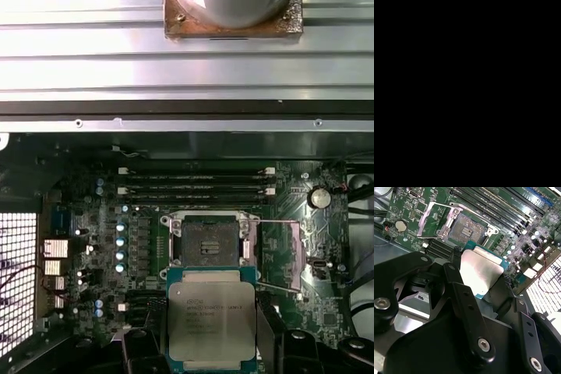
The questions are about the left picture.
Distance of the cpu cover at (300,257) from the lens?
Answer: About 31.3 centimeters.
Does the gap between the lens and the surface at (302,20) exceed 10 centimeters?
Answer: Yes.
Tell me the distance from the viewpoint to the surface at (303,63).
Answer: About 34.3 centimeters.
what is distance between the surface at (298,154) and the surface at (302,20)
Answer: About 15.7 centimeters.
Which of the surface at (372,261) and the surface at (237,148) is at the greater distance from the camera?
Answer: The surface at (372,261).
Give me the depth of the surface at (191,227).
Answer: About 31.7 centimeters.
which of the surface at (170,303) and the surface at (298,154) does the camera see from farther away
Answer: The surface at (298,154).
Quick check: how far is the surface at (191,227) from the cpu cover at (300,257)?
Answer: About 11.6 centimeters.
